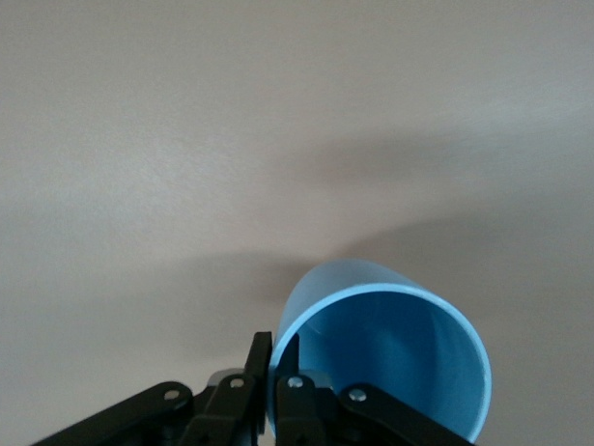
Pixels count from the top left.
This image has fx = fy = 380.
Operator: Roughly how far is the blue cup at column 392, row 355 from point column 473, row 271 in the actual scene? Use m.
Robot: The blue cup at column 392, row 355 and point column 473, row 271 sit about 0.104 m from each other.
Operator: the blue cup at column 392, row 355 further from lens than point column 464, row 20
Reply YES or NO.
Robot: NO
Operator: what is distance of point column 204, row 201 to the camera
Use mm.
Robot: In camera coordinates, point column 204, row 201 has a depth of 257 mm.
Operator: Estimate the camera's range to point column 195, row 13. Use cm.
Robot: The distance from the camera to point column 195, row 13 is 24.1 cm.
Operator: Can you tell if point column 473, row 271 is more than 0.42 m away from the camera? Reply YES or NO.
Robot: NO
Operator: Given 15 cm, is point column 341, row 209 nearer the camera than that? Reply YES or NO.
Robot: NO
